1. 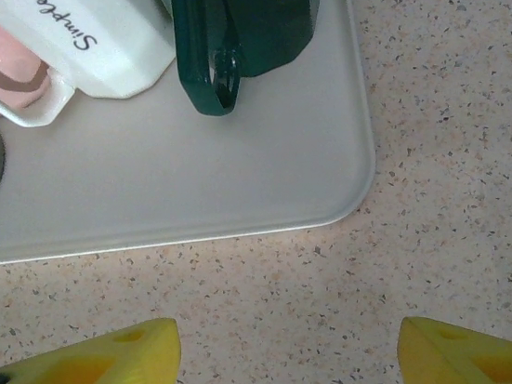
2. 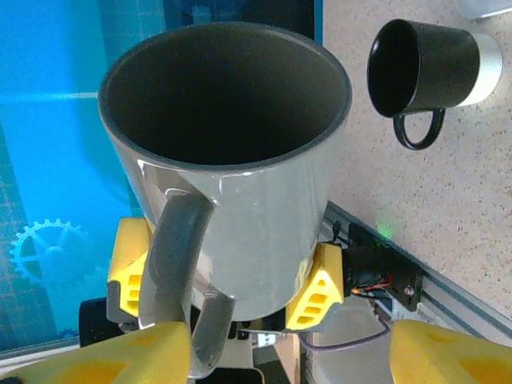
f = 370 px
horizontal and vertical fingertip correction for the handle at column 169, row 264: Left by 1.2 in and up by 0.7 in
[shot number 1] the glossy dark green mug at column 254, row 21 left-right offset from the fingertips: Left by 0.6 in
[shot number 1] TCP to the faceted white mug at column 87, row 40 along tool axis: 4.9 in
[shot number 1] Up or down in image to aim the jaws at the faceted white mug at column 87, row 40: Up
